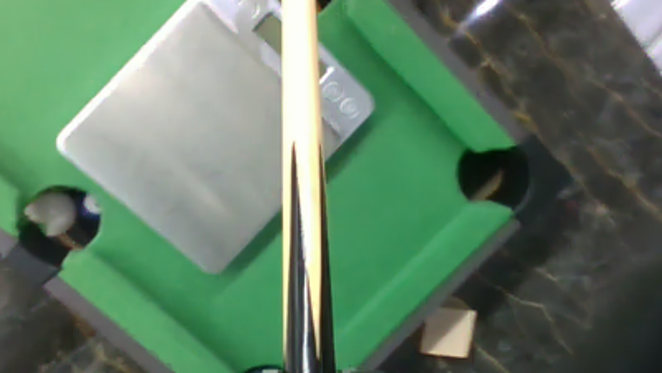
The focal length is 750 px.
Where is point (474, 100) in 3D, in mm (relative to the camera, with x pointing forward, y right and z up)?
(390, 75, 45)

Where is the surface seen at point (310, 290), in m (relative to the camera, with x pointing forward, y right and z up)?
(0.166, -0.005, -0.023)

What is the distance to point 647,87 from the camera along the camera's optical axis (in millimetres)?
490

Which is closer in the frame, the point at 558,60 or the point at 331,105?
the point at 331,105

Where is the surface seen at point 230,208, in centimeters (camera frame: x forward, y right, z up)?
(38.0, -5.1, -1.1)

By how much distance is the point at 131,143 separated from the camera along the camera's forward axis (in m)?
0.36

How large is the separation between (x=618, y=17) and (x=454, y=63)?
0.509 feet

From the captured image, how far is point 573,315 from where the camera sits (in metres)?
0.51

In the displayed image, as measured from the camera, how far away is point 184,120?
0.37 meters

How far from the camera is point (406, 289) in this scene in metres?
0.41

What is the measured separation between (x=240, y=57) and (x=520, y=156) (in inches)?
6.27

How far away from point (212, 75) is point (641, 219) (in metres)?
0.31

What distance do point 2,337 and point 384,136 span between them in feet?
0.82

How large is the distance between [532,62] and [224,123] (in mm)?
210

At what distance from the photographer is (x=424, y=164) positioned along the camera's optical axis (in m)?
0.41

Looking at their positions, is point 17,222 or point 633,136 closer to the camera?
point 17,222

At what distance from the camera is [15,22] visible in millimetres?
356

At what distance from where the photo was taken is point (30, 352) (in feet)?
1.44

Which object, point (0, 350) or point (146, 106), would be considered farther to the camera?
point (0, 350)

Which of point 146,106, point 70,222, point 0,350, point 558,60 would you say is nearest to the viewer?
point 146,106

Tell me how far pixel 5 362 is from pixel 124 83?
0.636ft

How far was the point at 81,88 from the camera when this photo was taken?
367 millimetres

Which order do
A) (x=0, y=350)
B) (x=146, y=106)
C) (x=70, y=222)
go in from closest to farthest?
(x=146, y=106), (x=70, y=222), (x=0, y=350)
